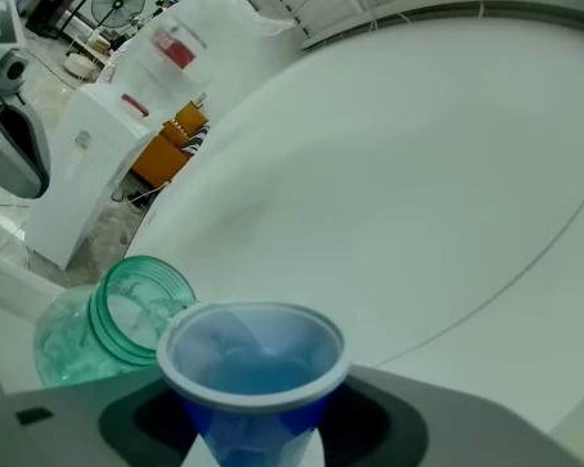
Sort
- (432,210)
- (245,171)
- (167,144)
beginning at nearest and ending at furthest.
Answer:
(432,210)
(245,171)
(167,144)

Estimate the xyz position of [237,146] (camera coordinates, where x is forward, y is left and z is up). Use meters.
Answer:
(0.726, 0.205, 0.351)

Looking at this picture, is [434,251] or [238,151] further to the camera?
[238,151]

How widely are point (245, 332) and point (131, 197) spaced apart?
1.628 metres

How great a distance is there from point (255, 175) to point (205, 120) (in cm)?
291.5

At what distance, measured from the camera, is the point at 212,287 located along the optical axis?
0.834ft

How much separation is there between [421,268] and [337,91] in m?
0.575

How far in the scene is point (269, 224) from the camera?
0.908 feet

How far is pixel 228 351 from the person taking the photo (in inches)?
3.76

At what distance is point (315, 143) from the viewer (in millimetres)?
364

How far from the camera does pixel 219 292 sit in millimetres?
239

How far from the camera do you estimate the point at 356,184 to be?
0.235 metres

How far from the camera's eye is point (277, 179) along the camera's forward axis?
35.2 cm

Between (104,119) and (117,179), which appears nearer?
(104,119)

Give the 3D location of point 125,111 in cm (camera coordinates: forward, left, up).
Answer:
(43.5, 49.8, 41.4)

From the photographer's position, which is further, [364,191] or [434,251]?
[364,191]

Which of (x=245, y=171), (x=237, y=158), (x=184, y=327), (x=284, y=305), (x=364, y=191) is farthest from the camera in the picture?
(x=237, y=158)

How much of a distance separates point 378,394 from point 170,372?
80mm

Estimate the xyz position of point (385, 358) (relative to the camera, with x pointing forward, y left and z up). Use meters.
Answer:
(0.111, -0.066, -0.081)

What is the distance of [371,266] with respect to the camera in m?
0.162

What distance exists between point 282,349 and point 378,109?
406 mm

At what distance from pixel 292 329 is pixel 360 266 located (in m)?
0.092

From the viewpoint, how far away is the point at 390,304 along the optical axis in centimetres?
13.4
